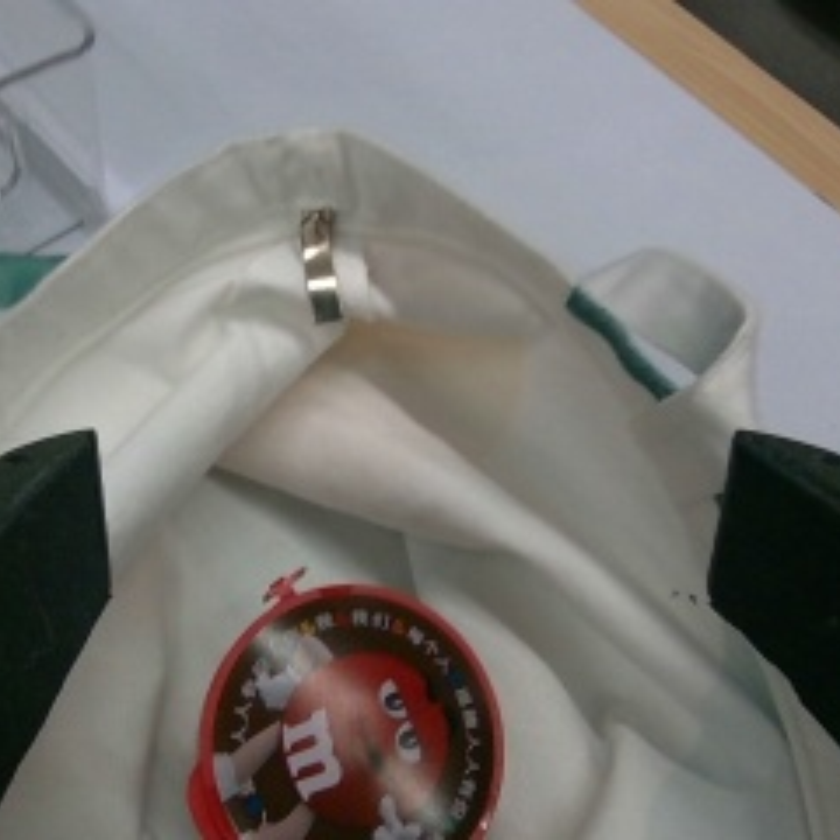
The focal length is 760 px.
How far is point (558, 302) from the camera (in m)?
0.196
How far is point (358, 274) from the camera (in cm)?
20.7
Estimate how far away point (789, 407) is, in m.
0.309
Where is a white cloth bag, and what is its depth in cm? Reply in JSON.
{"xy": [432, 446], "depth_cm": 21.6}
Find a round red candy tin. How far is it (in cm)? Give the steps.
Pixel: (348, 715)
Edges: (208, 705), (495, 705)
Apparent size = 495 - 208 = 287 px
True size ≈ 6.1 cm
Depth = focal length * true size / apparent size = 760 * 6.1 / 287 = 16.2 cm
